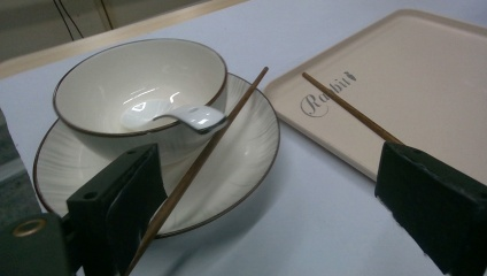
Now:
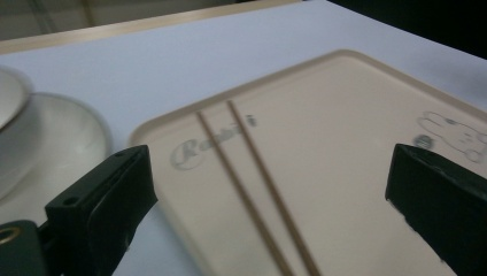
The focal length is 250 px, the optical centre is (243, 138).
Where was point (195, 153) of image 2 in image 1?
[319, 104]
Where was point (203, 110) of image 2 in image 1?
[307, 71]
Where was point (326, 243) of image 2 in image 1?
[460, 158]
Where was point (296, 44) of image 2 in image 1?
[353, 11]
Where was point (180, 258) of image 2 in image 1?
[351, 177]
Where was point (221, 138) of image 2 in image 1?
[334, 91]
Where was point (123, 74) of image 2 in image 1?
[219, 50]
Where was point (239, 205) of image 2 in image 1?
[376, 137]
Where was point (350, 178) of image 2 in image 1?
[457, 111]
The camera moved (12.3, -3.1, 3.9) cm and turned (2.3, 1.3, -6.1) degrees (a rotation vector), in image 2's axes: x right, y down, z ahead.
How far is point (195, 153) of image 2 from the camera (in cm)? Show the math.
In image 1: (319, 104)
Lens distortion: small
Corrected for the turn = (319, 104) rotated by (-2.3, -1.3, 6.1) degrees = (315, 122)
Disparity in x = 315 - 195 = 120 px
Pixels from centre = 315 - 243 = 72 px
Depth = (focal length * move right - pixels from centre * move ahead) / disparity = (250 * 12.3 - 72 * 3.9) / 120 = (3075 - 280.8) / 120 = 2794.2 / 120 = 23.3 cm
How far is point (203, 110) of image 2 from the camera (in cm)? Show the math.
In image 1: (307, 71)
Lens distortion: small
Corrected for the turn = (307, 71) rotated by (-2.3, -1.3, 6.1) degrees = (307, 89)
Disparity in x = 307 - 203 = 104 px
Pixels from centre = 307 - 243 = 64 px
Depth = (focal length * move right - pixels from centre * move ahead) / disparity = (250 * 12.3 - 64 * 3.9) / 104 = (3075 - 249.6) / 104 = 2825.4 / 104 = 27.2 cm
